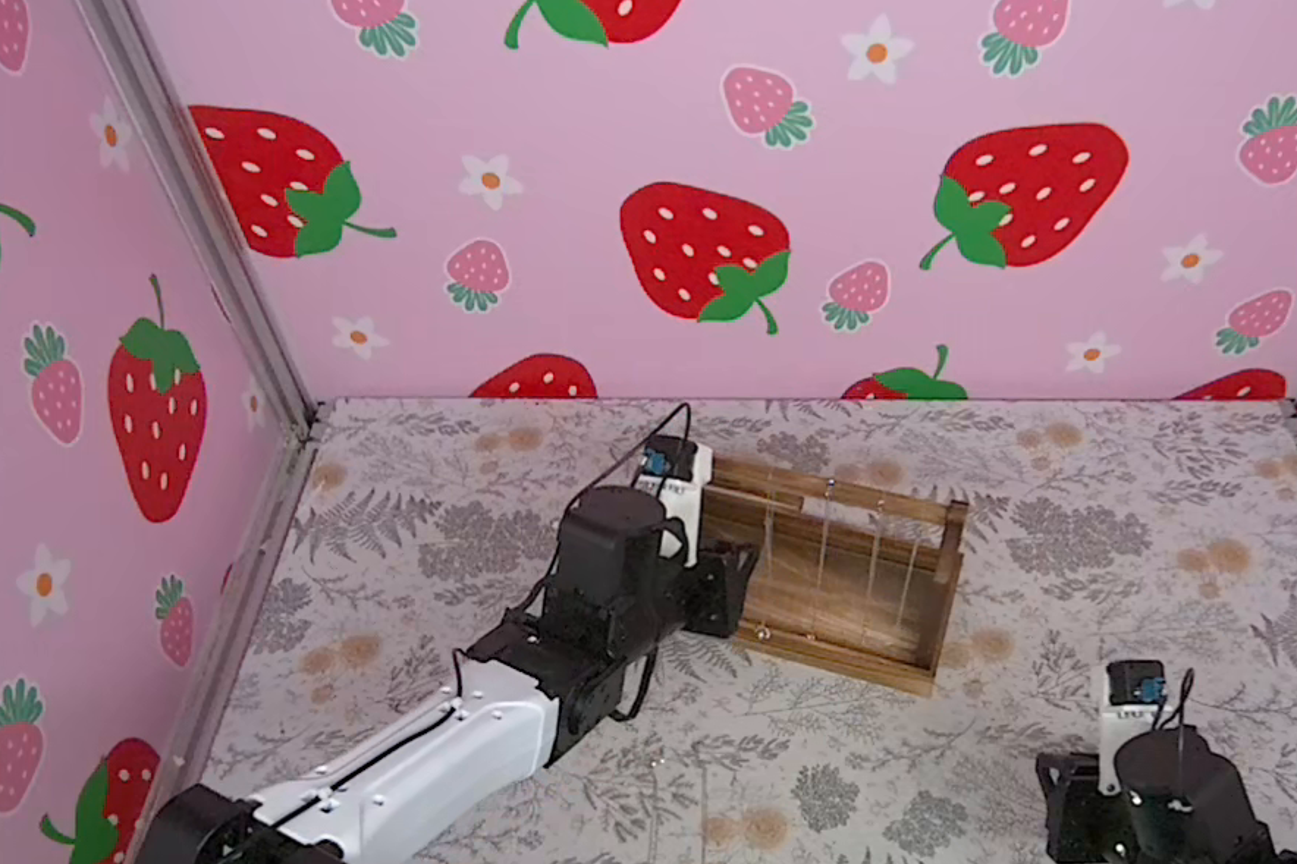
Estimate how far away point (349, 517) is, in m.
1.14
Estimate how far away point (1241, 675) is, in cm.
101.9
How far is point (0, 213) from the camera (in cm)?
79.1
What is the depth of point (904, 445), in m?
1.21
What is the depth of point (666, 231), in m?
1.11
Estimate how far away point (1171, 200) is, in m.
1.07
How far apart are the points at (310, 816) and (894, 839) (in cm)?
56.0
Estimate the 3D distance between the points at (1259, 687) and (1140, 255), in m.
0.46
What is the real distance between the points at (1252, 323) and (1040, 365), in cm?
23.1
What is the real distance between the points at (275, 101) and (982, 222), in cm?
69.0
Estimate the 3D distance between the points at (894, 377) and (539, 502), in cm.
43.2
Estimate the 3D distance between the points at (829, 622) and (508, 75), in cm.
58.5
